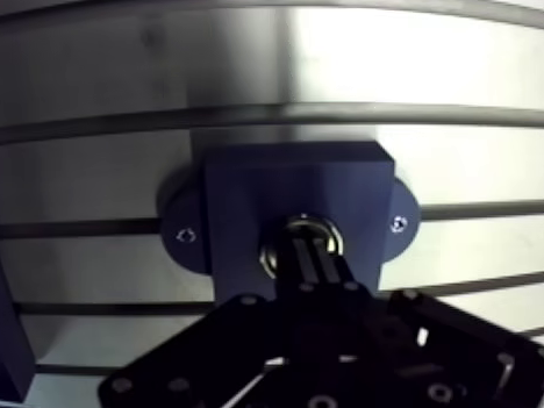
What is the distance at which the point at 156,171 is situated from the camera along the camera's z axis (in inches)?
7.44

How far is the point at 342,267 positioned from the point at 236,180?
51mm

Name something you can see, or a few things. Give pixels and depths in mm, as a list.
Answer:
- housing (256, 191): 171 mm
- bearing (335, 241): 178 mm
- bench (435, 62): 178 mm

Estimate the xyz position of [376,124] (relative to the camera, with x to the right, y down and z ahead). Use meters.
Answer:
(0.046, -0.034, 0.190)

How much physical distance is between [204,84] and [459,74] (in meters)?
0.11

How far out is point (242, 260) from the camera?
18.3 cm

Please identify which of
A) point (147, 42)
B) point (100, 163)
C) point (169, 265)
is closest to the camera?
point (147, 42)

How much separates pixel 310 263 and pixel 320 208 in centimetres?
2.8

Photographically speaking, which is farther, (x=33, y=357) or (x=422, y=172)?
(x=33, y=357)

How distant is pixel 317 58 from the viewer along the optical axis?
0.17 m

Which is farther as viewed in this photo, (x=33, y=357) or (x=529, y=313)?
(x=529, y=313)

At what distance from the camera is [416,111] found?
0.19 m

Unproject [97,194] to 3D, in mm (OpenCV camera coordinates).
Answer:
(-79, -4, 191)

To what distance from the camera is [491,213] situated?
0.721 ft

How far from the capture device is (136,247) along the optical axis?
205mm

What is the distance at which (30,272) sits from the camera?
0.677 ft

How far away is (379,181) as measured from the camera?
17.4cm

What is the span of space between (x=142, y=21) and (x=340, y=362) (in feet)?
0.46
